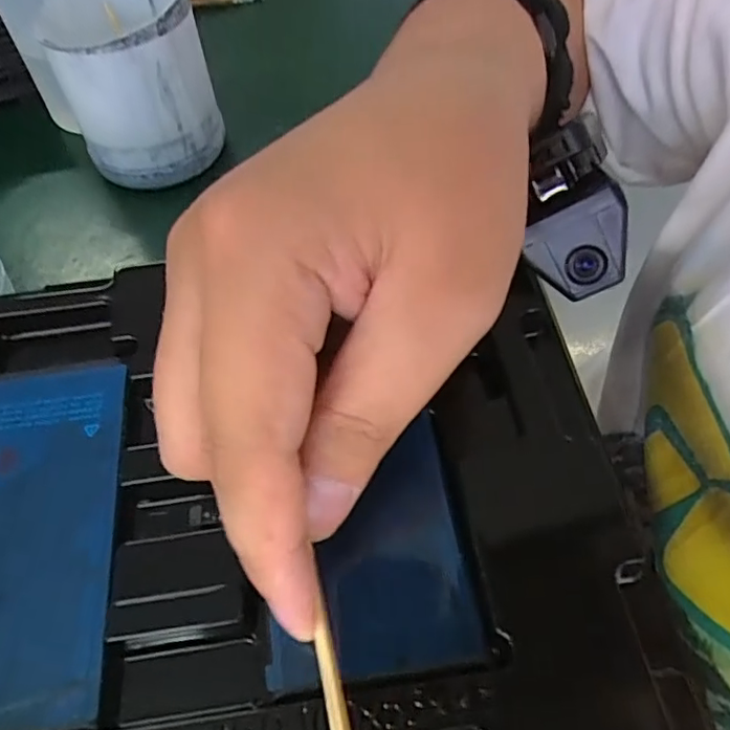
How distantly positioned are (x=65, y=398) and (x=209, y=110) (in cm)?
24.7

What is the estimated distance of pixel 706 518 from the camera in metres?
0.21

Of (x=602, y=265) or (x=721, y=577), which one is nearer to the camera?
(x=602, y=265)

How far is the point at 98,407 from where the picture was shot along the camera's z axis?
0.17m

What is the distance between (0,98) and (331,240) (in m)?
0.43

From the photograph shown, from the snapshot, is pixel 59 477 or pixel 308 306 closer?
pixel 308 306

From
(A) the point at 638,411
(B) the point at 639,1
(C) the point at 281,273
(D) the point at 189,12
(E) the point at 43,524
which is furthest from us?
(D) the point at 189,12

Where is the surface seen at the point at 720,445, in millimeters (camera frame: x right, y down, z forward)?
(110, 25, 187)

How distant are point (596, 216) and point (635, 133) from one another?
0.370ft

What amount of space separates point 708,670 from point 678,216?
163 mm

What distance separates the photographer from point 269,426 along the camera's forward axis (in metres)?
0.11

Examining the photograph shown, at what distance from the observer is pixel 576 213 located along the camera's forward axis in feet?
0.56

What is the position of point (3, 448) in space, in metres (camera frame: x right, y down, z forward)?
(-0.101, 0.023, 0.165)

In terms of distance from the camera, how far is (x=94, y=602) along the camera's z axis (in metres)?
0.14

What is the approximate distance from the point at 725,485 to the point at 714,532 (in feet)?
0.09

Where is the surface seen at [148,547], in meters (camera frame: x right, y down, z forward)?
(-0.055, 0.046, 0.150)

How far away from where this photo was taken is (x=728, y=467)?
186 mm

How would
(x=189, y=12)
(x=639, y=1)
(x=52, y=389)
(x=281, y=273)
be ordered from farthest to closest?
(x=189, y=12), (x=639, y=1), (x=52, y=389), (x=281, y=273)

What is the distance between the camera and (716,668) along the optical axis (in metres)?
0.21

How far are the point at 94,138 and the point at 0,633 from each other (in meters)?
0.29

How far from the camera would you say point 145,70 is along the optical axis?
307 mm

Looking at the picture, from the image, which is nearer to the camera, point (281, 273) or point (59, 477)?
point (281, 273)

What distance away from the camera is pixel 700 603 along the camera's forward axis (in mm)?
213
